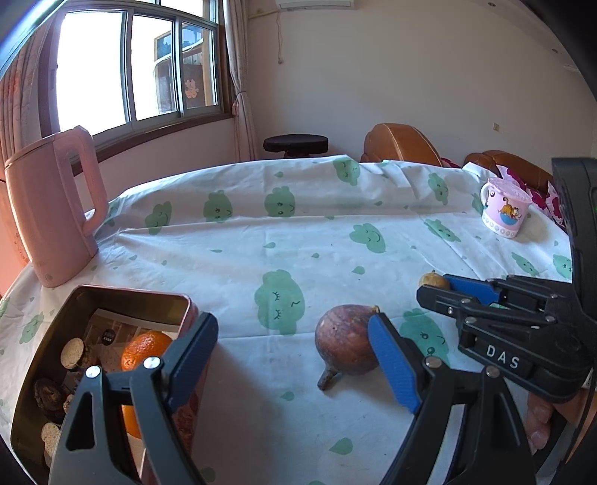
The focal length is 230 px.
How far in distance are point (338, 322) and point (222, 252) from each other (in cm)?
17.1

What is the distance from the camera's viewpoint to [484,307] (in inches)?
3.69

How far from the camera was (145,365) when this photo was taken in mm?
66

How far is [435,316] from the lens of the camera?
0.569ft

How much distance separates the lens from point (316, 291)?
0.680 feet

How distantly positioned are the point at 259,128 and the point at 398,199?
2.344 m

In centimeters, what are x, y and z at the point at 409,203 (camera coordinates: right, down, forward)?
(19.1, -8.5, 33.0)

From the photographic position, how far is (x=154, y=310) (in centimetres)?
16.0

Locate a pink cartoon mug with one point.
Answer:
(504,211)

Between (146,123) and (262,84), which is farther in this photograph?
(262,84)

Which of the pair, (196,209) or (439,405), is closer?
(439,405)

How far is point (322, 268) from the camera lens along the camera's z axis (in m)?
0.232

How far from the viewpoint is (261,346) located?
0.164 metres

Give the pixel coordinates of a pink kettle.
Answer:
(52, 209)

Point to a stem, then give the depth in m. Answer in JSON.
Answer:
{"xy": [328, 376], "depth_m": 0.136}

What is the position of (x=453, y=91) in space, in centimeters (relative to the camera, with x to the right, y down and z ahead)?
(171.1, -173.0, 147.2)

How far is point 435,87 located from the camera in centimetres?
152.2

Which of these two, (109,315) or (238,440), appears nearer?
(238,440)

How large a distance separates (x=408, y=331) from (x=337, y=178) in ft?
0.832

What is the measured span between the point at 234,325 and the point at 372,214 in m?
0.255

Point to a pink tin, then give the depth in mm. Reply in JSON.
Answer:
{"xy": [112, 299], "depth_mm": 157}

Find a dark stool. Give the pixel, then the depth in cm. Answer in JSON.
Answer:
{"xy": [295, 144], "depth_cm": 178.9}
